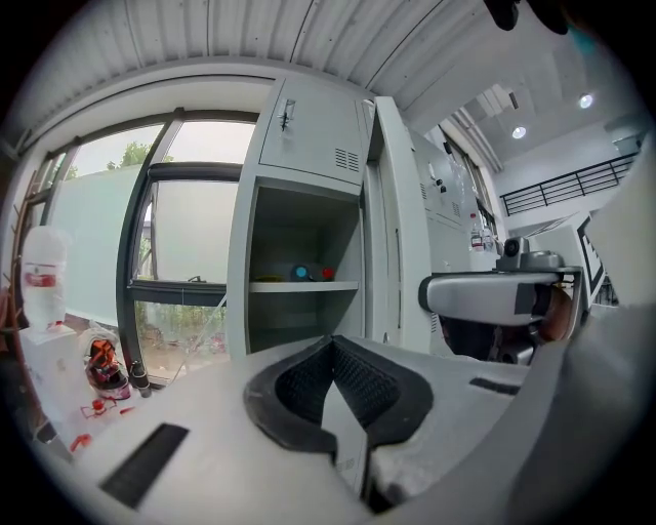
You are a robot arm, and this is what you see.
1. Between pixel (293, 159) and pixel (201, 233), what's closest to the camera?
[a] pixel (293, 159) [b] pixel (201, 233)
a
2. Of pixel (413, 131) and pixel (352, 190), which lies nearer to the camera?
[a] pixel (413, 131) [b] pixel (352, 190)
b
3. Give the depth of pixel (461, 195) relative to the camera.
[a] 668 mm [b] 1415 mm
a
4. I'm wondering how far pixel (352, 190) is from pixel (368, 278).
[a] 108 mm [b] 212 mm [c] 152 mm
b
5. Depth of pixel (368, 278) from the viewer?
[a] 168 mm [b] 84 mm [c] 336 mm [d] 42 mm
c
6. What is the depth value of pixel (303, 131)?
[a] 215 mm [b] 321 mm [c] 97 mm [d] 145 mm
b
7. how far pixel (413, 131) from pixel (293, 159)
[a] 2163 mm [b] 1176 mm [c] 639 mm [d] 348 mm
c
